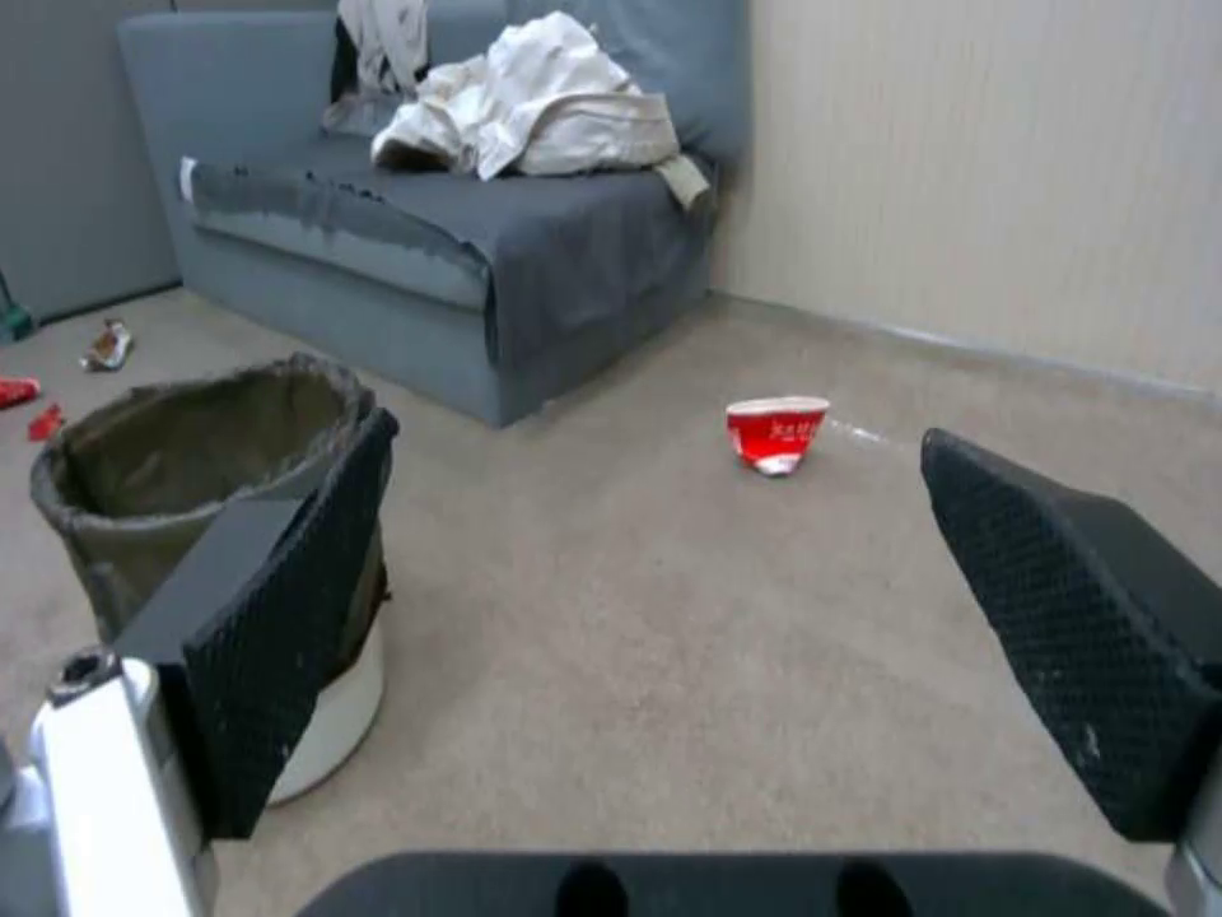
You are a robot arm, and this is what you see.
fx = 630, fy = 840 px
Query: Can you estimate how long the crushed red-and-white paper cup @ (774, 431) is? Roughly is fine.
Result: Maybe 13 cm.
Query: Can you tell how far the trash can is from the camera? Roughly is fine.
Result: About 58 cm.
